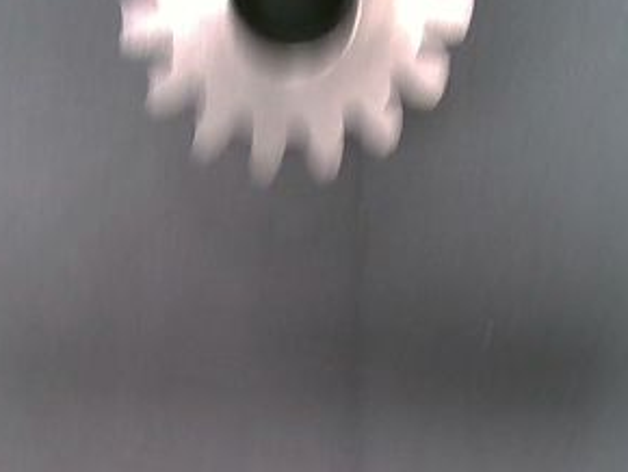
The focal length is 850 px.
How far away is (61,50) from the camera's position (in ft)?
0.419

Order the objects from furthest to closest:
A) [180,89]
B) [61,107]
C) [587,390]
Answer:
[587,390], [61,107], [180,89]

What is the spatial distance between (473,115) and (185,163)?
0.045 meters

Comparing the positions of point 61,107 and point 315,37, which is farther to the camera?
point 61,107

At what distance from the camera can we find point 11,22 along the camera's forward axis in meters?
0.126

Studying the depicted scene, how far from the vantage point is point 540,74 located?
0.442 feet

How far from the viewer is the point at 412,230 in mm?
142

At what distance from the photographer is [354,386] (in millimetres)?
152

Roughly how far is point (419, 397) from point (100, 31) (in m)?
0.083

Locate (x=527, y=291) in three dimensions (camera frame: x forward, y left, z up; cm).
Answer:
(14.7, -3.6, -1.0)

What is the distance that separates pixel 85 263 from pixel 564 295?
82mm

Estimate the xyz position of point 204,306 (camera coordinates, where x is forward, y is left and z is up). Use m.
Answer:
(0.144, 0.019, -0.012)

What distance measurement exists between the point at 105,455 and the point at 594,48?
108 millimetres

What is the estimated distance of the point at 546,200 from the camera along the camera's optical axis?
0.142 metres

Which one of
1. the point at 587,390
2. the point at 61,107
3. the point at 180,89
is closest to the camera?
the point at 180,89

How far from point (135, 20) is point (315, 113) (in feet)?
0.080

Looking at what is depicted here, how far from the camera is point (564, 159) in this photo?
0.140m

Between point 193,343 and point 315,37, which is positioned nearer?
point 315,37

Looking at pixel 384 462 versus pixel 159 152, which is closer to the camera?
pixel 159 152

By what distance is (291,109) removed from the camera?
108 mm

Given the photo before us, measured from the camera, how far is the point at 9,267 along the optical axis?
0.139 metres

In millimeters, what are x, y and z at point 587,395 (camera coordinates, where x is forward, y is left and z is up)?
(155, -49, -29)

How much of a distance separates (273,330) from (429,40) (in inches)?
2.33
